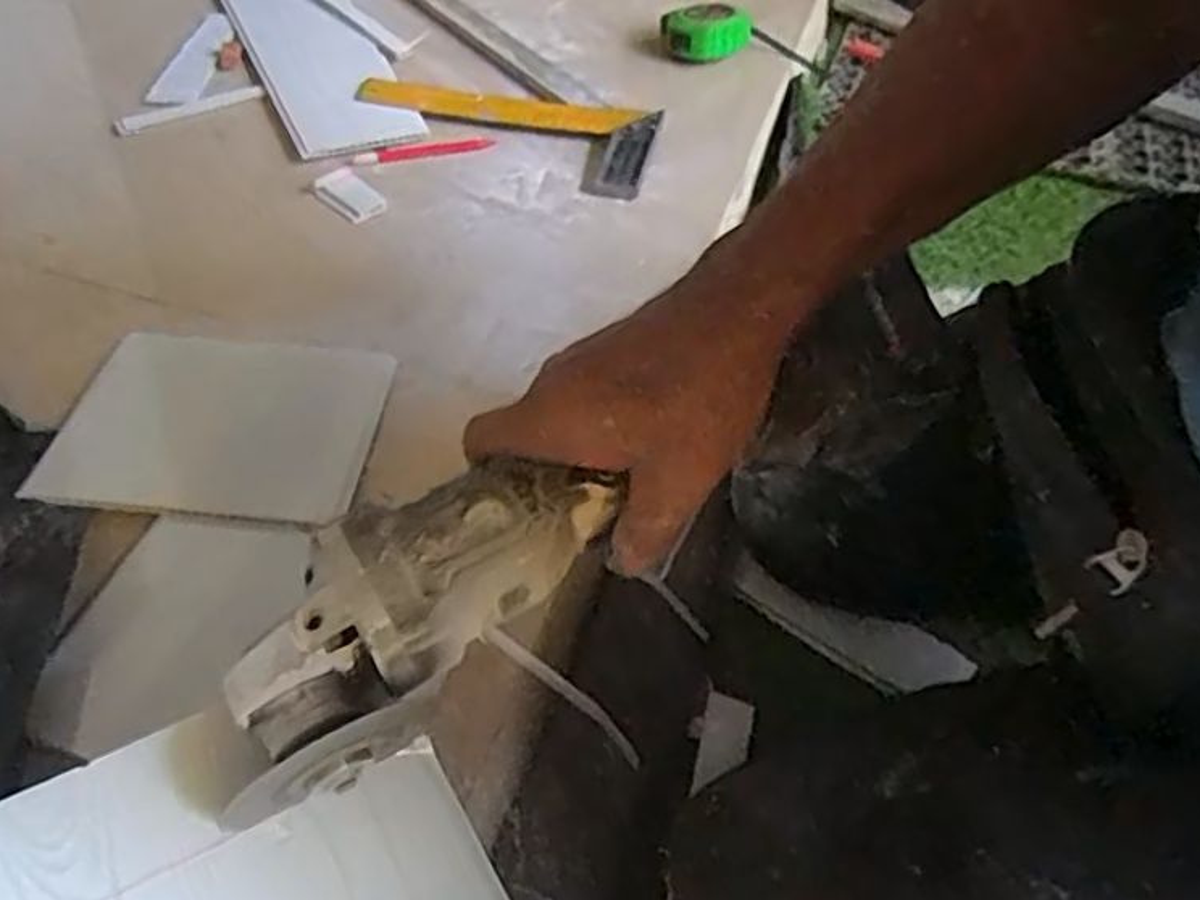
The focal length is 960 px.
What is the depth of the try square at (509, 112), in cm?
89.6
